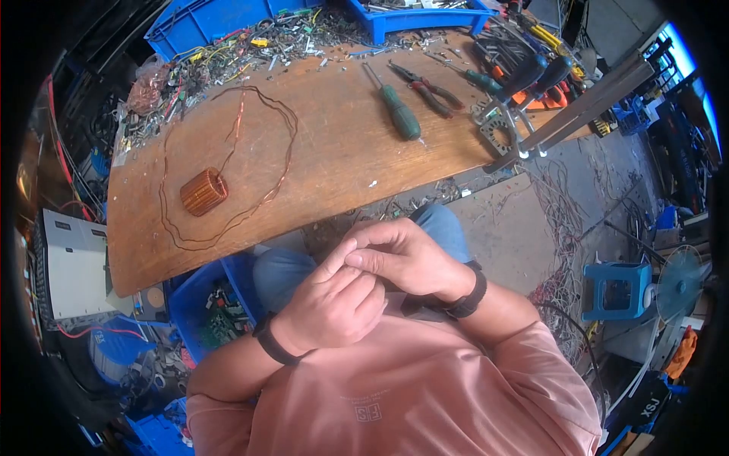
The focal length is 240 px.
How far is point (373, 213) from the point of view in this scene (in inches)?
42.71

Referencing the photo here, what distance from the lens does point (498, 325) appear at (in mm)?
267

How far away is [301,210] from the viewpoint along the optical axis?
0.336 meters

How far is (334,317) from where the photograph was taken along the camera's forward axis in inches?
7.76

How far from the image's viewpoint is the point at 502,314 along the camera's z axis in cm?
26.4

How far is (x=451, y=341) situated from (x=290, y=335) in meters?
0.196

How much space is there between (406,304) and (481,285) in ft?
0.305

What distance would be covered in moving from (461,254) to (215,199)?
0.508 metres

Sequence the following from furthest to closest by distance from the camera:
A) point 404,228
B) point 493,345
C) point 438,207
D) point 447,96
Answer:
point 438,207, point 447,96, point 493,345, point 404,228

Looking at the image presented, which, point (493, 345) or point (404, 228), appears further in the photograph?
point (493, 345)

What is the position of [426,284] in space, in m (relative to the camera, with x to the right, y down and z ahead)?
(0.053, 0.058, 0.214)

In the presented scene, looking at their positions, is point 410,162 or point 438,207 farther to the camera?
point 438,207

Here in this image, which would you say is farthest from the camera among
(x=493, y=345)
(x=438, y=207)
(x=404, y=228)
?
(x=438, y=207)

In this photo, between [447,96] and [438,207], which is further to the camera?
[438,207]

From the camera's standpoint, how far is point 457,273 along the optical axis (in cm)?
22.6

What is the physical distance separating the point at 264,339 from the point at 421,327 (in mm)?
194

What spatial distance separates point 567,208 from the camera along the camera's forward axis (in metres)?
1.080

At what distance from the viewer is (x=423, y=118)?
1.197ft

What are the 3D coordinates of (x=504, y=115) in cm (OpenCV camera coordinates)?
(20.8, -16.8, 29.4)

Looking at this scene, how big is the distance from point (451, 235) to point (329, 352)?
0.391m

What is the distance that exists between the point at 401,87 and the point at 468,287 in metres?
0.348

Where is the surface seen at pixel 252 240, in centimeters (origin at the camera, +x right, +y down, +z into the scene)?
(-18.1, 2.7, 32.4)

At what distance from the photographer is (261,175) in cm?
33.7
